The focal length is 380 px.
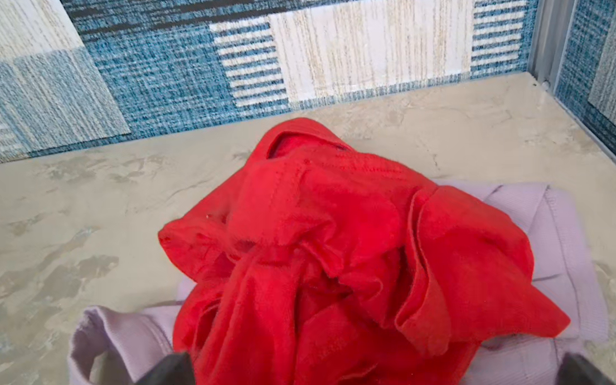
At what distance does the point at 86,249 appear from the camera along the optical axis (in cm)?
39.2

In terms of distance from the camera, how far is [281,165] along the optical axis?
190 millimetres

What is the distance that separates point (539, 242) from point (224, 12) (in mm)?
402

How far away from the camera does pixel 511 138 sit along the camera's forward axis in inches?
14.56

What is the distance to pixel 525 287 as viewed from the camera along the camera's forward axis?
8.00 inches

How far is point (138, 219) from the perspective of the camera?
407 mm

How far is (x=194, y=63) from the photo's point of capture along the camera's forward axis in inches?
19.20

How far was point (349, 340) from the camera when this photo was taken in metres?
0.178

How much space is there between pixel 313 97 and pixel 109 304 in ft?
1.037

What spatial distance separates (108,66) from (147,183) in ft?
0.505

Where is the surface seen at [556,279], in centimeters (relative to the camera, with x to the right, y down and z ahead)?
(17.9, 5.9, 24.8)

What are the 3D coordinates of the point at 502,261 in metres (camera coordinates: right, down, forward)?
(0.119, 0.040, 0.216)

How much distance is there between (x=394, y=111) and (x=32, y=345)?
0.384m

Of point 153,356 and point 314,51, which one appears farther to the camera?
point 314,51

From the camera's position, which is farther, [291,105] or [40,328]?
[291,105]

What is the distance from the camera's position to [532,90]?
1.372 feet

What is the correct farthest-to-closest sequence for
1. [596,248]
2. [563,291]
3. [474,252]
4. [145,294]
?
[145,294]
[596,248]
[563,291]
[474,252]

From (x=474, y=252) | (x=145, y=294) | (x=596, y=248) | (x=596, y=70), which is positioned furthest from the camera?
(x=596, y=70)

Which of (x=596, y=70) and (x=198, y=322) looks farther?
(x=596, y=70)

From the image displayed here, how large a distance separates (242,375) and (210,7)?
1.309 ft

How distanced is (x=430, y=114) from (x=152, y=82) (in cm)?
34.6

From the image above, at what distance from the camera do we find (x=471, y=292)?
194 mm

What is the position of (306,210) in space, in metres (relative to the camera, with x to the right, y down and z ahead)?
(0.001, 0.007, 0.183)
